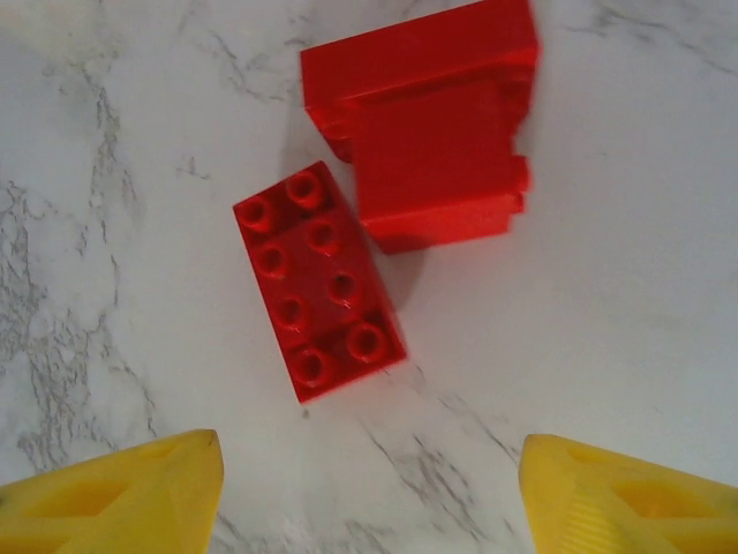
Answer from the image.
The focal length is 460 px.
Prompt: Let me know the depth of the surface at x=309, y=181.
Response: Somewhere near 0.131 m.

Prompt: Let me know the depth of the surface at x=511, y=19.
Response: Somewhere near 0.114 m.

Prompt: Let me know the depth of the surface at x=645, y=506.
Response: Somewhere near 0.072 m.

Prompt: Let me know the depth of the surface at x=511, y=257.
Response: Somewhere near 0.134 m.

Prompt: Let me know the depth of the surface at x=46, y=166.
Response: Somewhere near 0.186 m.

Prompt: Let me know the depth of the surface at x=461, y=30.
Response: Somewhere near 0.117 m.

